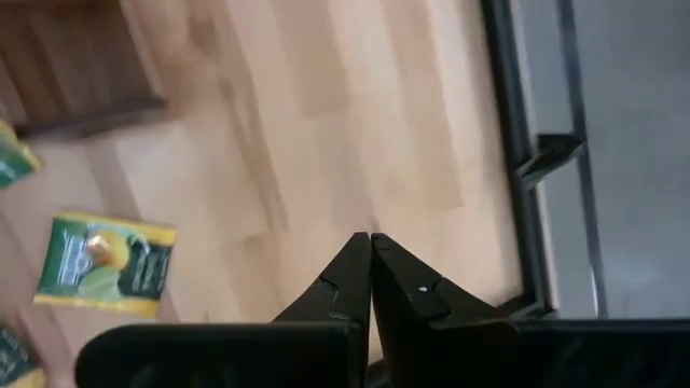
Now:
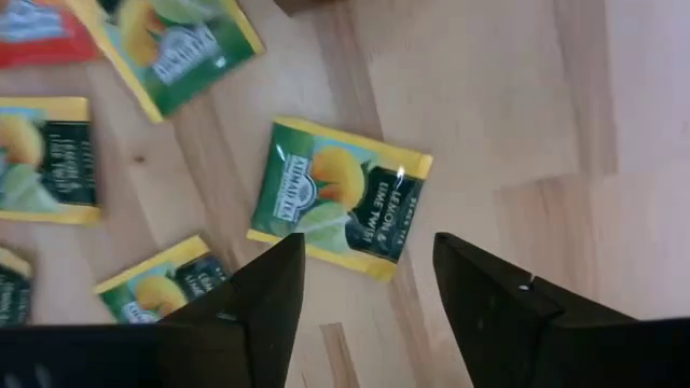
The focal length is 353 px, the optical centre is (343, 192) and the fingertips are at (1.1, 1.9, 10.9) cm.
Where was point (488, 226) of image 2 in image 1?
[220, 269]
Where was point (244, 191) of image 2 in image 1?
[30, 266]
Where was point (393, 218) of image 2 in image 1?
[152, 272]
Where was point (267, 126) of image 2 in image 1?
[50, 219]
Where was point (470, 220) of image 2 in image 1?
[207, 266]
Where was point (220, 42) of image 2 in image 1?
[7, 162]
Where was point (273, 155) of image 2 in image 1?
[55, 239]
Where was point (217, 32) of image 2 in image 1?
[3, 157]
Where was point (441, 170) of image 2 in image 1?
[183, 238]
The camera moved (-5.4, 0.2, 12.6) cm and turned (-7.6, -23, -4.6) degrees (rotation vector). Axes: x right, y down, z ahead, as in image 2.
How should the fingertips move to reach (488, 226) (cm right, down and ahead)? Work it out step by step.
In image 1: (220, 269)
Lens distortion: small
With the camera's turn undone = (220, 269) rotated by (7.6, 23, 4.6) degrees = (364, 214)
Shift in x = 364 − 488 = -124 px
Pixels from centre = 364 − 343 = 21 px
Depth = (focal length × move right − pixels from centre × move ahead) ÷ shift = (353 × (-5.4) − 21 × 12.6) ÷ (-124) = (-1906.2 − 264.6) ÷ (-124) = -2170.8 ÷ (-124) = 17.5 cm
Right of the camera = (x − centre x) × depth ÷ focal length = (488 − 343) × 17.5 ÷ 353 = 7.2 cm
Down from the camera = (y − centre y) × depth ÷ focal length = (226 − 192) × 17.5 ÷ 353 = 1.7 cm
Offset = (right, down, depth) − fingertips = (7.2, 1.7, 17.5) − (1.1, 1.9, 10.9) = (6.1, -0.2, 6.6) cm
Would closing now pinch that exact spot? no
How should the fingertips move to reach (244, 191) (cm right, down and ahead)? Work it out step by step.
In image 1: (30, 266)
Lens distortion: small, but there's too little parallax to triangulate reliably
Depth by eye ≈ 17.7 cm
Right of the camera = (x − centre x) × depth ÷ focal length = (244 − 343) × 17.7 ÷ 353 = -5.0 cm
Down from the camera = (y − centre y) × depth ÷ focal length = (191 − 192) × 17.7 ÷ 353 = -0.1 cm
Offset = (right, down, depth) − fingertips = (-5.0, -0.1, 17.7) − (1.1, 1.9, 10.9) = (-6.1, -2.0, 6.8) cm
Would closing now pinch that exact spot? no
